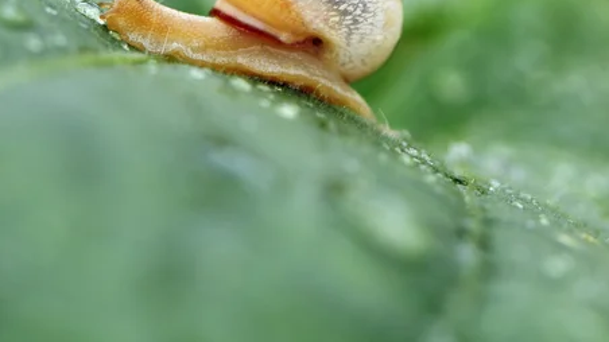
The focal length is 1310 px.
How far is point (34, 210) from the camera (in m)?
0.053
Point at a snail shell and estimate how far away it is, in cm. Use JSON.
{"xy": [319, 3], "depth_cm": 8.1}
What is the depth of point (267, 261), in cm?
5.4
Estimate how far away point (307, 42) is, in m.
0.081
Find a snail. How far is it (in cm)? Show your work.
Pixel: (276, 22)
Endpoints: (101, 14), (400, 24)
Size in pixels = sqrt((400 - 101)**2 + (24 - 14)**2) = 299 px
Actual size ~ 1.8 cm
Distance = focal length * actual size / size in pixels = 1310 * 1.8 / 299 = 7.9 cm
